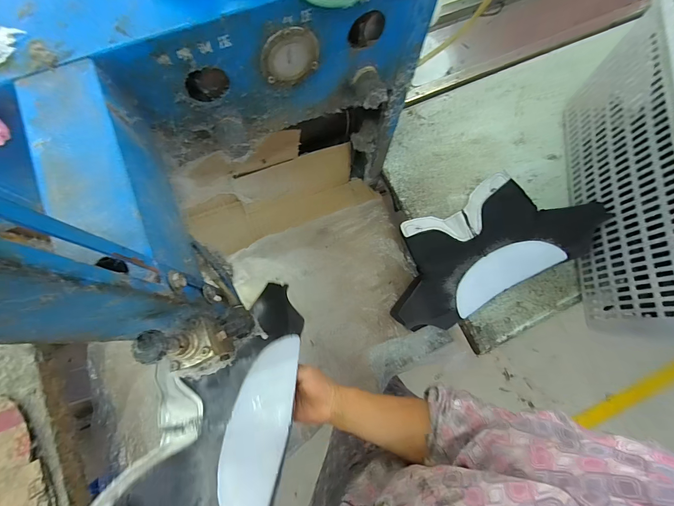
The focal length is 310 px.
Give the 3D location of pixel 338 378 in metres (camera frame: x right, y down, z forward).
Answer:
(0.004, 0.243, 0.593)

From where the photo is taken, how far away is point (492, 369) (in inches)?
48.04

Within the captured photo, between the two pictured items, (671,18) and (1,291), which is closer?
(1,291)

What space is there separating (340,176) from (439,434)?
50.6 cm

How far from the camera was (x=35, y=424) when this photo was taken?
0.467 meters

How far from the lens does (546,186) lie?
63.4 cm

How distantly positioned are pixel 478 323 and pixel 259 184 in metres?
0.488

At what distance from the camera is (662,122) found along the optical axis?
1.431 ft

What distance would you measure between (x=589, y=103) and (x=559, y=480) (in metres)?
0.678

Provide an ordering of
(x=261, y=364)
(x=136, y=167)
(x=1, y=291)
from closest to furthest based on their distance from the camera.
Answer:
1. (x=1, y=291)
2. (x=136, y=167)
3. (x=261, y=364)

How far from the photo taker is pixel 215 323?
0.274 metres

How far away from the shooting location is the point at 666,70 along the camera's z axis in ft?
1.436

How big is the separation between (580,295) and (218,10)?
0.694 metres

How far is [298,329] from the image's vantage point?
45.6cm

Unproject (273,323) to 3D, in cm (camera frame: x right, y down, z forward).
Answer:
(-9.6, 10.6, 46.0)

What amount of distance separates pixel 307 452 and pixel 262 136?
3.939 feet

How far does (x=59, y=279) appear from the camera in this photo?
0.109 m

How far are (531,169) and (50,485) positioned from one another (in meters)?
0.987

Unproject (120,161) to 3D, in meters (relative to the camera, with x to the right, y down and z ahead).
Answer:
(-0.145, -0.061, 0.205)

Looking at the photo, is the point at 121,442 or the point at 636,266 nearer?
the point at 636,266

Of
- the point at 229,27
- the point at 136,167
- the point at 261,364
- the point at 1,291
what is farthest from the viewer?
the point at 261,364

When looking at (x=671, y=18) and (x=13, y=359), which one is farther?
(x=13, y=359)

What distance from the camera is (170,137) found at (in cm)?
31.8
